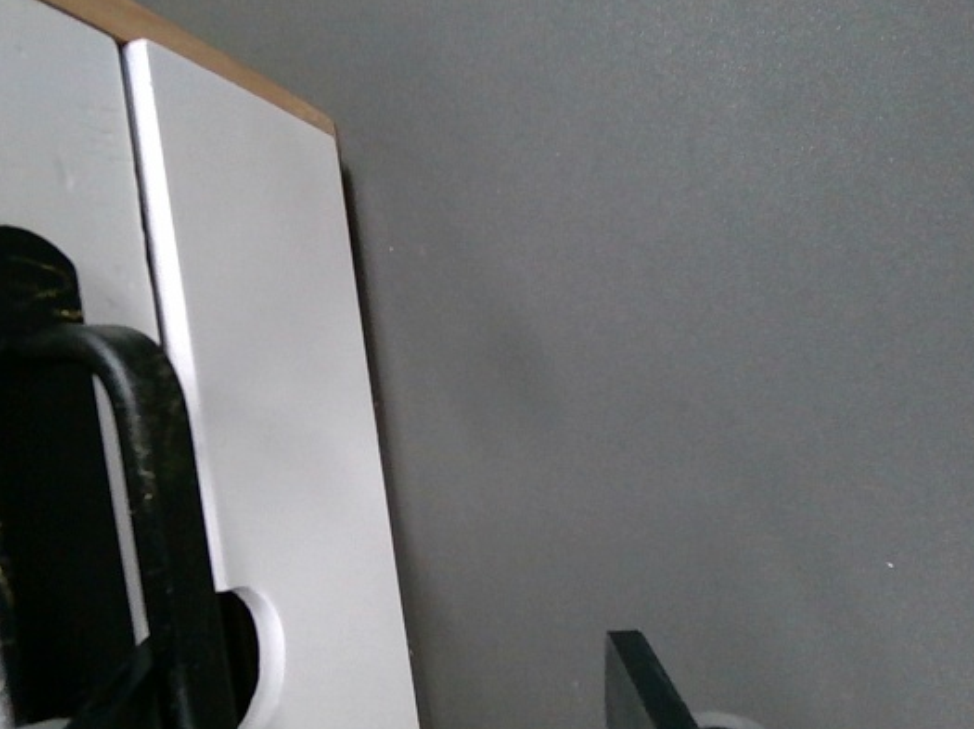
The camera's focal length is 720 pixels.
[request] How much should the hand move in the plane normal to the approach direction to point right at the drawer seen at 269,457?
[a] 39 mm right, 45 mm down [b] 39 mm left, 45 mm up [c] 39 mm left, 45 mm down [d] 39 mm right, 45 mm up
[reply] b
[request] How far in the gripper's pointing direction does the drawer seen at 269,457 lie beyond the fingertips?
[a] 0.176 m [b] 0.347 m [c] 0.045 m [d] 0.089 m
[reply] c
